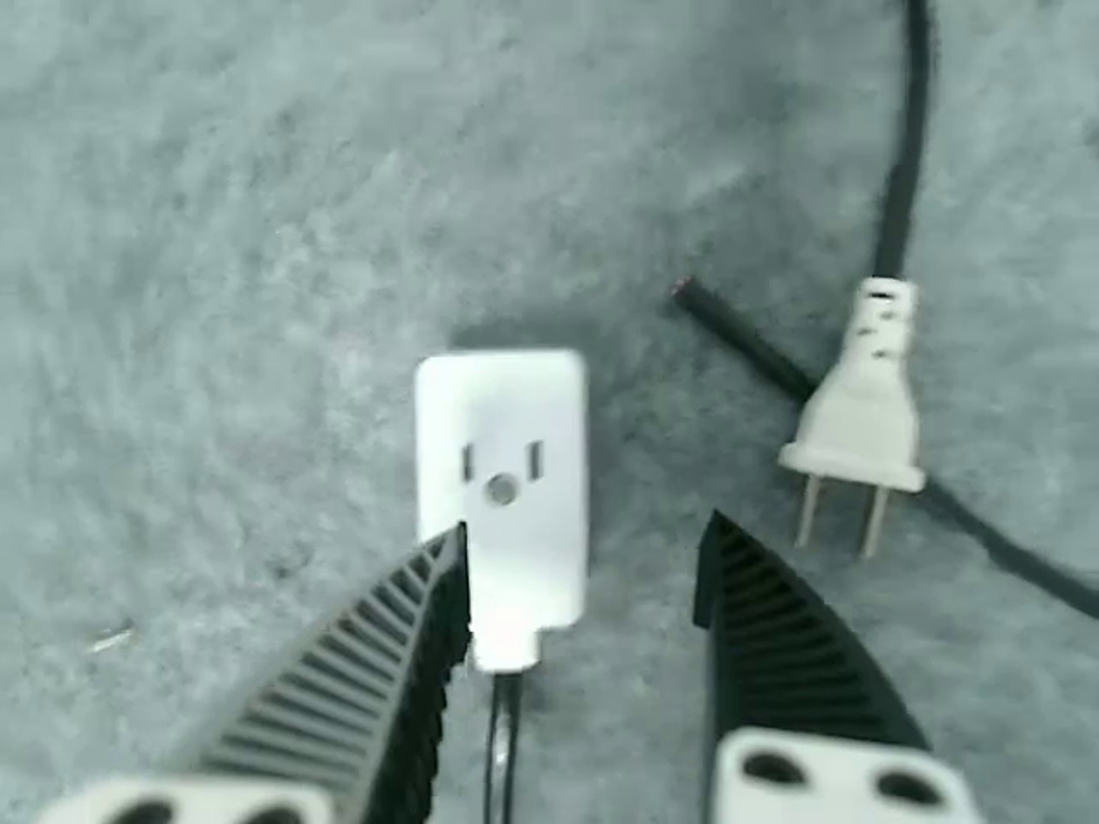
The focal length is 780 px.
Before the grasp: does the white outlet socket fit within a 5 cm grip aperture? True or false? true
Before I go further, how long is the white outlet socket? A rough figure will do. approximately 6 cm
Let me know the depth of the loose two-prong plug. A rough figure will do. approximately 13 cm
